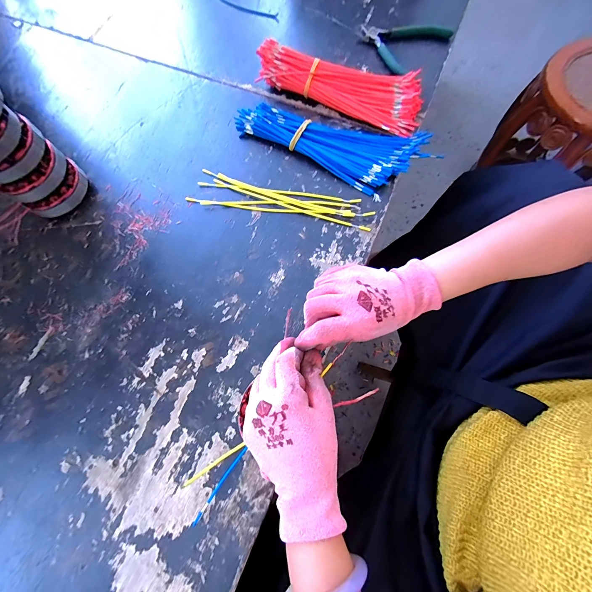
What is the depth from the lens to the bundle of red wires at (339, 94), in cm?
43.4
